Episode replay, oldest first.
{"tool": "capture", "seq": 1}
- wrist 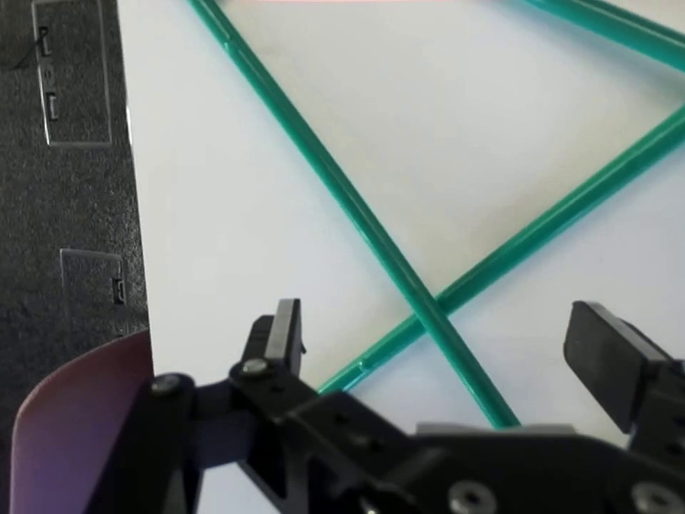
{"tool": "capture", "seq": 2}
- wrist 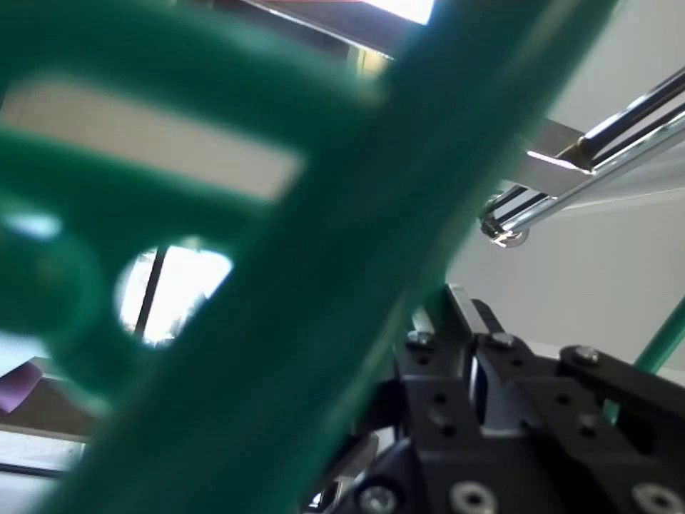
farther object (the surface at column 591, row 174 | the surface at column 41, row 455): the surface at column 41, row 455
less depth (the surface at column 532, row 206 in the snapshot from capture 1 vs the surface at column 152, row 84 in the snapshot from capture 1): the surface at column 532, row 206 in the snapshot from capture 1
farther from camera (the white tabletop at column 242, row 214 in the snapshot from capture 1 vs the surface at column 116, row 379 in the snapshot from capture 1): the surface at column 116, row 379 in the snapshot from capture 1
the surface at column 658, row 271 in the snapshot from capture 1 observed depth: 16.8 cm
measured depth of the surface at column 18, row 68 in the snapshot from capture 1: 119.2 cm
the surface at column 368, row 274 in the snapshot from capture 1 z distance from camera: 20.2 cm
